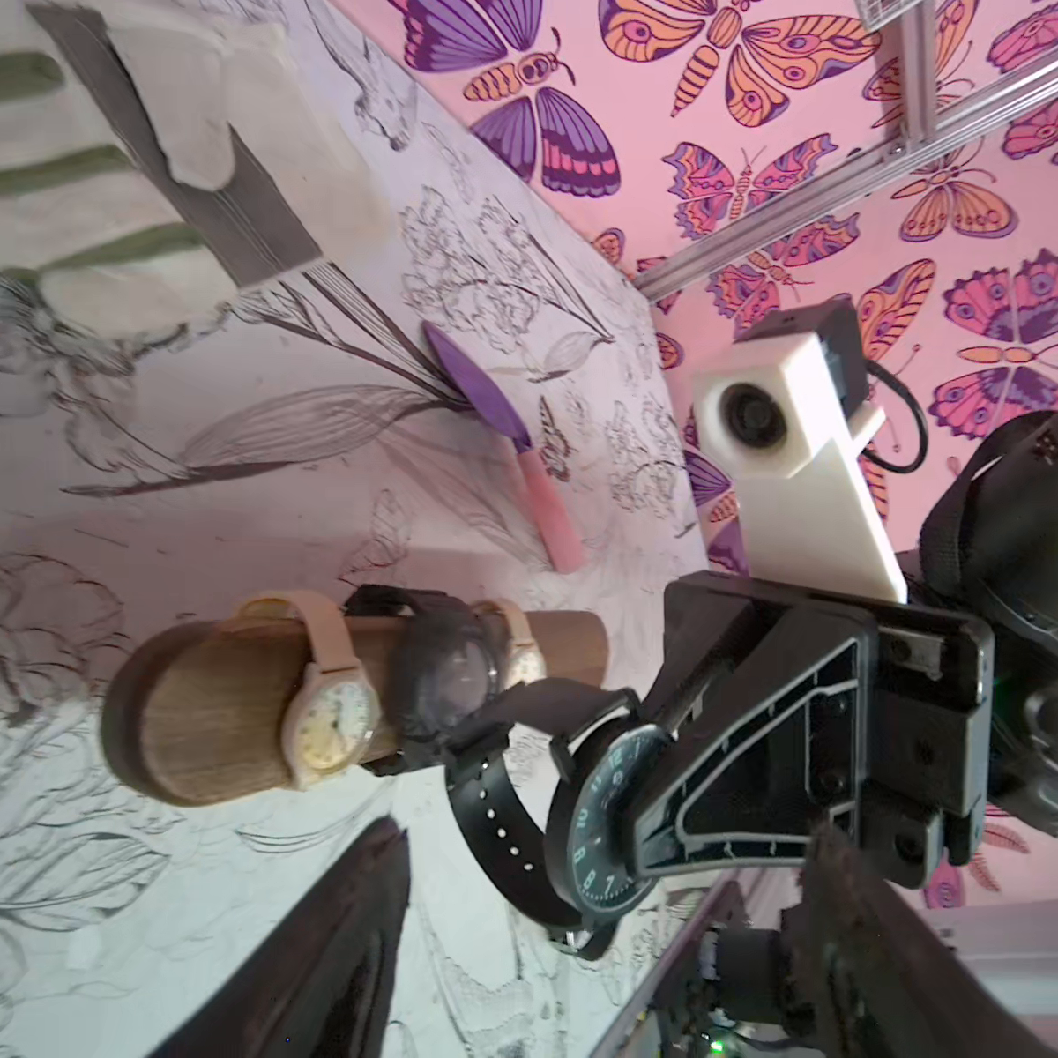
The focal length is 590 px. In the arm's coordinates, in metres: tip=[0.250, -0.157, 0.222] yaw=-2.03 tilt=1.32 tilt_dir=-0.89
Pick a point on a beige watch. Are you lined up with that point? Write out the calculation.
Beige watch: at (330, 726)
Where the gripper would land if lowered straight down: (39, 905)
Error right in the image: about 0.027 m
Error up in the image: about 0.045 m
Image right, in the arm's axes = (cos(yaw), sin(yaw)) = (cos(-2.03), sin(-2.03)) = (-0.443, -0.896)
Image up, in the arm's axes = (-sin(yaw), cos(yaw)) = (0.896, -0.443)
Move = error right * image right + error up * image up = 0.027 * (-0.443, -0.896) + 0.045 * (0.896, -0.443) = (0.028, -0.044) m
New position = tip + move = (0.250, -0.157) + (0.028, -0.044) = (0.278, -0.201) m
Distance to move = sqrt(0.028^2 + (-0.044)^2) = 0.052 m
Lined up (within 0.02 m)? 0.052 >= 0.02, so no
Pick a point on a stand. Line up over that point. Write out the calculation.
Stand: at (210, 717)
Where the gripper would land if lowered straight down: (39, 905)
Error right in the image: about -0.008 m, ignoring height (the point only appears right of the landing spot because of the viewpoint)
Error up in the image: about 0.041 m
Image right, in the arm's axes = (cos(yaw), sin(yaw)) = (cos(-2.03), sin(-2.03)) = (-0.443, -0.896)
Image up, in the arm's axes = (-sin(yaw), cos(yaw)) = (0.896, -0.443)
Move = error right * image right + error up * image up = -0.008 * (-0.443, -0.896) + 0.041 * (0.896, -0.443) = (0.040, -0.011) m
New position = tip + move = (0.250, -0.157) + (0.040, -0.011) = (0.290, -0.168) m
Distance to move = sqrt(0.040^2 + (-0.011)^2) = 0.041 m
Lined up to begin with (within 0.02 m)? 0.041 >= 0.02, so no
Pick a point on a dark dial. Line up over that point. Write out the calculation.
Dark dial: at (604, 823)
Where the gripper would land if lowered straight down: (39, 905)
Error right in the image: about 0.031 m
Error up in the image: about 0.010 m
Image right, in the arm's axes = (cos(yaw), sin(yaw)) = (cos(-2.03), sin(-2.03)) = (-0.443, -0.896)
Image up, in the arm's axes = (-sin(yaw), cos(yaw)) = (0.896, -0.443)
Move = error right * image right + error up * image up = 0.031 * (-0.443, -0.896) + 0.010 * (0.896, -0.443) = (-0.005, -0.032) m
New position = tip + move = (0.250, -0.157) + (-0.005, -0.032) = (0.245, -0.189) m
Distance to move = sqrt((-0.005)^2 + (-0.032)^2) = 0.032 m
Lined up to begin with (within 0.02 m)? 0.032 >= 0.02, so no
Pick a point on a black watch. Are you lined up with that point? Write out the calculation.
Black watch: at (446, 680)
Where the gripper would land if lowered straight down: (39, 905)
Error right in the image: about 0.062 m
Error up in the image: about 0.070 m
Image right, in the arm's axes = (cos(yaw), sin(yaw)) = (cos(-2.03), sin(-2.03)) = (-0.443, -0.896)
Image up, in the arm's axes = (-sin(yaw), cos(yaw)) = (0.896, -0.443)
Move = error right * image right + error up * image up = 0.062 * (-0.443, -0.896) + 0.070 * (0.896, -0.443) = (0.035, -0.087) m
New position = tip + move = (0.250, -0.157) + (0.035, -0.087) = (0.285, -0.244) m
Distance to move = sqrt(0.035^2 + (-0.087)^2) = 0.094 m
Lined up (within 0.02 m)? 0.094 >= 0.02, so no
